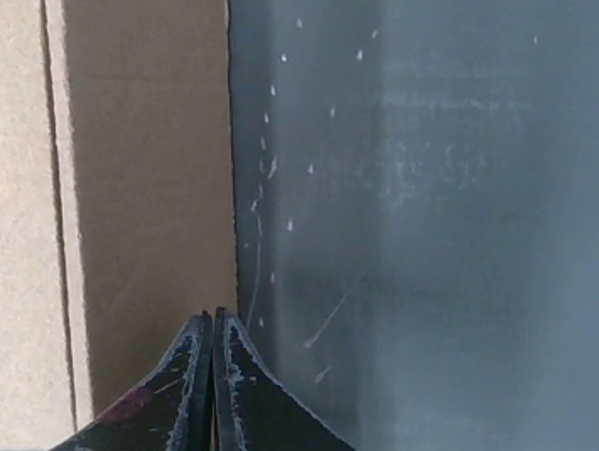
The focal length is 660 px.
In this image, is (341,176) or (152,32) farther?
(341,176)

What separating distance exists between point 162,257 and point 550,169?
84 millimetres

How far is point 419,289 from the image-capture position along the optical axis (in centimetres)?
16.0

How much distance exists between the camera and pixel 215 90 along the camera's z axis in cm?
16.1

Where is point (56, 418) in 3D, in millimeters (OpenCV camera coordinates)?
(-50, 40, 131)

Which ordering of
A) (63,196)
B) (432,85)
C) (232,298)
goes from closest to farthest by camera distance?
(63,196) → (432,85) → (232,298)

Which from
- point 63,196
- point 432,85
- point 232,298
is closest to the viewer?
point 63,196

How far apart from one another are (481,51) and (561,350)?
0.07 meters

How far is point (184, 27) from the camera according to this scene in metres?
0.15

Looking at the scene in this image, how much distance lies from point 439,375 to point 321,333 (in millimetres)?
31

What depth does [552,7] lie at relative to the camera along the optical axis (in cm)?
13.9

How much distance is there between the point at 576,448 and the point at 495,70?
84mm

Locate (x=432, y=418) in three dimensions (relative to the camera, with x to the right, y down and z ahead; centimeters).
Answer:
(3.2, 4.7, 16.4)

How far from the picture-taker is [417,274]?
16.0 centimetres

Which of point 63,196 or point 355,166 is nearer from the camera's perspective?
point 63,196

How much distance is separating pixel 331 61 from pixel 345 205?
35 millimetres

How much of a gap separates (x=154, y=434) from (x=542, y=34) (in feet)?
0.37

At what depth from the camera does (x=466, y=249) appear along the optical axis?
0.506 feet

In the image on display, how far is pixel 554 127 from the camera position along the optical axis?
5.62 inches

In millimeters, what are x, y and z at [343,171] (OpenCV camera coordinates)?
(10, -13, 164)

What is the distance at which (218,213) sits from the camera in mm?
164

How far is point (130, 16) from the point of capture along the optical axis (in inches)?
5.16

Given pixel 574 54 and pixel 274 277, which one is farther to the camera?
pixel 274 277
